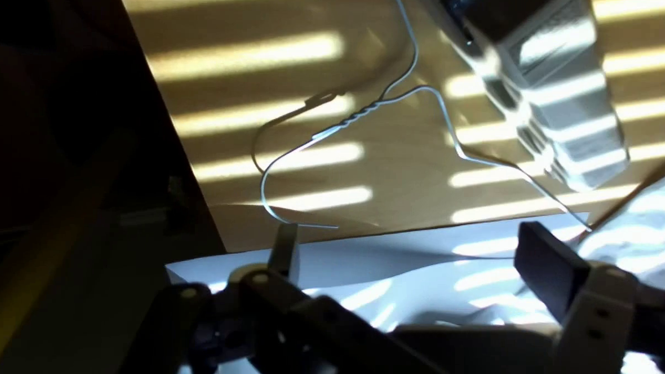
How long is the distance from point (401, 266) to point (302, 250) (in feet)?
0.228

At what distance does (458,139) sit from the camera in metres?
0.228

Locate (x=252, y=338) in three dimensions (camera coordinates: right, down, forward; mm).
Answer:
(-23, 43, 116)

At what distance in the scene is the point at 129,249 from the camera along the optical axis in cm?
104.2

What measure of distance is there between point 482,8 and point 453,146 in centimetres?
9.5

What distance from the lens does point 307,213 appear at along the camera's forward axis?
0.246 m

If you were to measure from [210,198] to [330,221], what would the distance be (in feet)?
0.238

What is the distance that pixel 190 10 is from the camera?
176mm

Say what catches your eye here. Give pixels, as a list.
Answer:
- thin twisted wire (358, 116)

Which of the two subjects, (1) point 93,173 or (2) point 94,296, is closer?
(1) point 93,173

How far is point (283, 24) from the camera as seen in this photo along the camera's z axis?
183 millimetres

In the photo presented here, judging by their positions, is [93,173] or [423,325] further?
[93,173]

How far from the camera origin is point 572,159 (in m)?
0.180

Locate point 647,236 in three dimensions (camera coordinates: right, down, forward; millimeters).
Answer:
(219, 34, 282)

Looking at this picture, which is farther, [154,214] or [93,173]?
[154,214]

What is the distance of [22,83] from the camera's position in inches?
36.50

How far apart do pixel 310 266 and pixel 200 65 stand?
0.142 metres

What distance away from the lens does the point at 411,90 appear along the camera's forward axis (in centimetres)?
20.1
